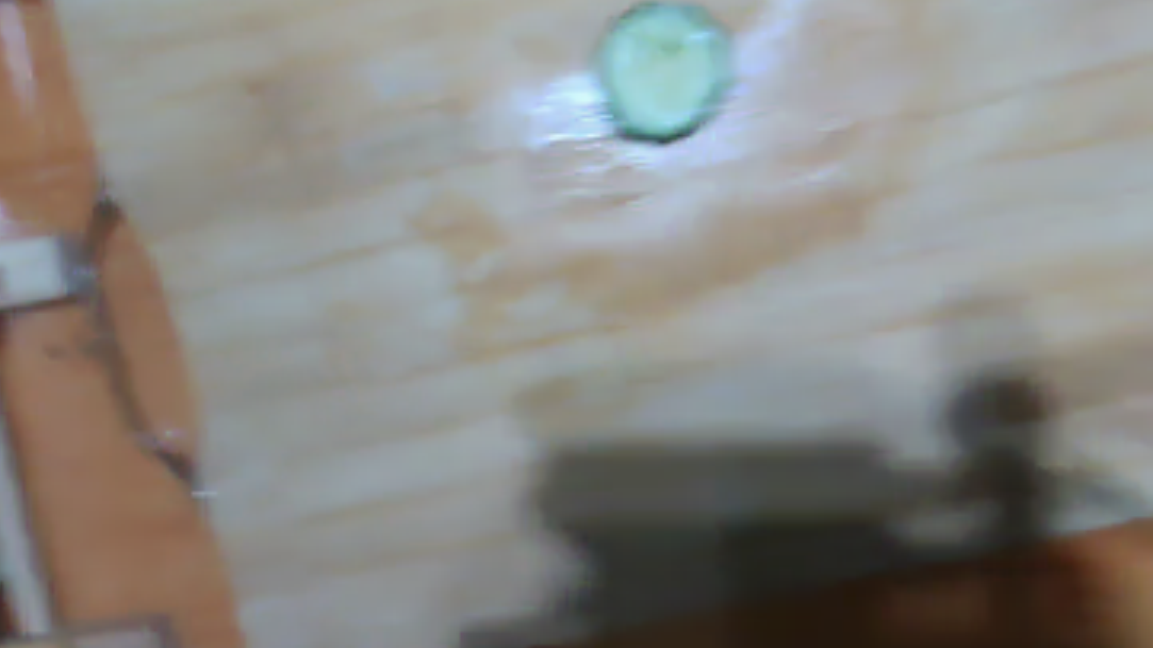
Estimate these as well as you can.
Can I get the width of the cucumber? 3.7 cm.
